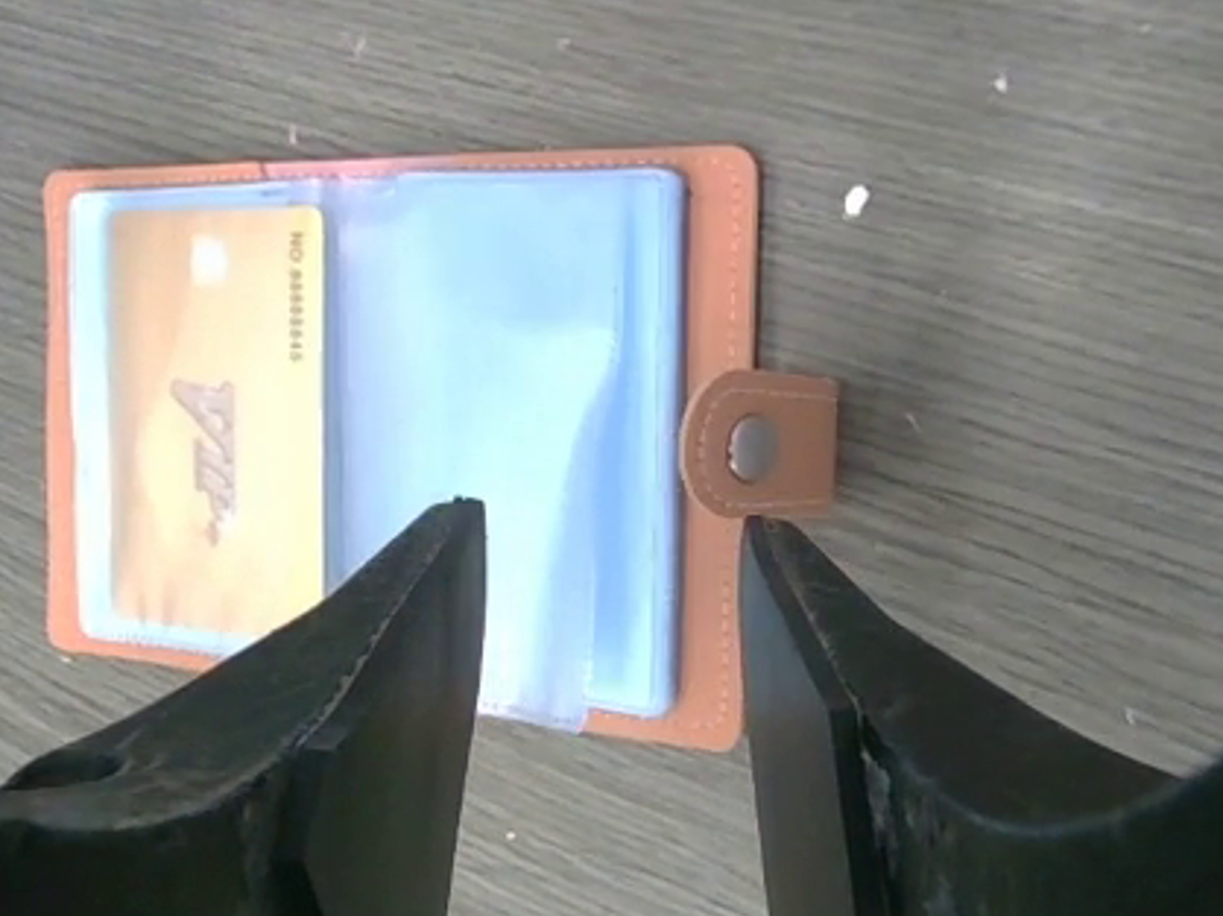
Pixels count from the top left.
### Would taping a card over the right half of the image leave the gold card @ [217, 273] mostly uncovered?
Yes.

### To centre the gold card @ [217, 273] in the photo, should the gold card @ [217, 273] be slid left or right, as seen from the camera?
Right.

